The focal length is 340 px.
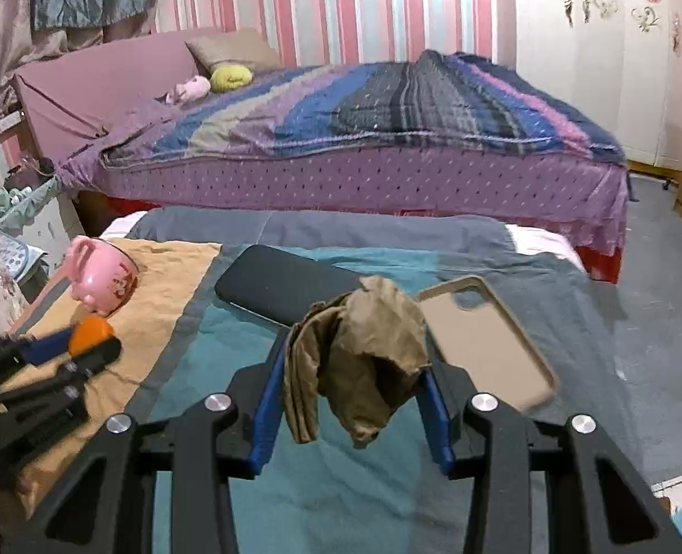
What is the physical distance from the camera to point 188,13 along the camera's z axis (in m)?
1.893

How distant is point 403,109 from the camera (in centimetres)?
83.7

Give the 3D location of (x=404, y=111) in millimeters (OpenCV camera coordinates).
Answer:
(168, -433, 823)

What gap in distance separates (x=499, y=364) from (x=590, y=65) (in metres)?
2.246

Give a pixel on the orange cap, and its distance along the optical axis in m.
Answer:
[90, 331], 0.175 m

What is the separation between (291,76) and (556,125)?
1613 mm

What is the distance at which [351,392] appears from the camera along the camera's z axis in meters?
0.098

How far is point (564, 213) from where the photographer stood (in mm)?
737

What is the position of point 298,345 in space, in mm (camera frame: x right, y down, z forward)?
(-13, 21, 105)

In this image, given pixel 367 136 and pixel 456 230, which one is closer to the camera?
pixel 456 230

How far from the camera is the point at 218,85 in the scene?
1616 millimetres

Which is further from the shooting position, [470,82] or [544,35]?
[544,35]

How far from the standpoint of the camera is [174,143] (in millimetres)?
967

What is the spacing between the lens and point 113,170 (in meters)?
1.007

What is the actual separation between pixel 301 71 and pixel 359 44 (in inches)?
24.99

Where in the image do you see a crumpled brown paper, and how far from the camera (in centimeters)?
(371, 345), 9.4 centimeters

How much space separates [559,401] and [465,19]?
8.877ft

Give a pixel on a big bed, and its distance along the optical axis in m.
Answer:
(348,133), 0.811 m

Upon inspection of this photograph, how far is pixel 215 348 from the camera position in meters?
0.302

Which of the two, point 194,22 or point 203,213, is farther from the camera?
point 194,22
